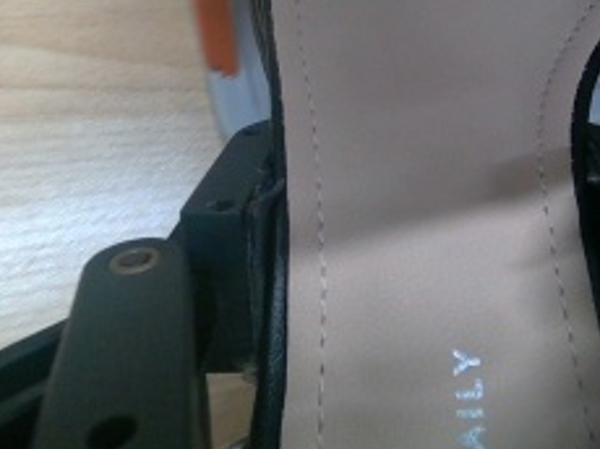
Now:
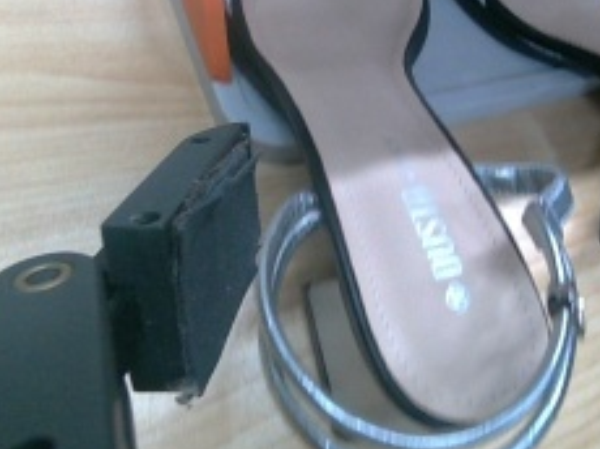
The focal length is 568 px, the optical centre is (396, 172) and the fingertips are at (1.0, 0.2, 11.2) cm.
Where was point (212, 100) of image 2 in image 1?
[211, 95]
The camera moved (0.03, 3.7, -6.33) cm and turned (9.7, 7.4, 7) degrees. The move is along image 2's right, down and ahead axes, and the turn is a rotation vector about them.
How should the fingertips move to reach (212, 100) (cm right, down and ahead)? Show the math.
Same point in image 1: (211, 95)
Lens distortion: small
Without the rotation = (211, 95) rotated by (-9.7, -7.4, -7) degrees = (125, 219)
Shift in y = 219 - 100 = 119 px
Pixels from centre = 219 - 172 = 47 px
Depth = (focal length * move down - pixels from centre * move ahead) / shift = (568 * 3.7 - 47 * (-6.33)) / 119 = (2101.6 - (-297.51)) / 119 = 2399.11 / 119 = 20.2 cm
Right of the camera = (x - centre x) * depth / focal length = (212 - 396) * 20.2 / 568 = -6.5 cm
Down from the camera = (y - centre y) * depth / focal length = (100 - 172) * 20.2 / 568 = -2.6 cm
From the fingertips = (right, down, depth) - fingertips = (-6.5, -2.6, 20.2) - (1.0, 0.2, 11.2) = (-7.5, -2.8, 9.0) cm
Would the fingertips close on that exact spot? no
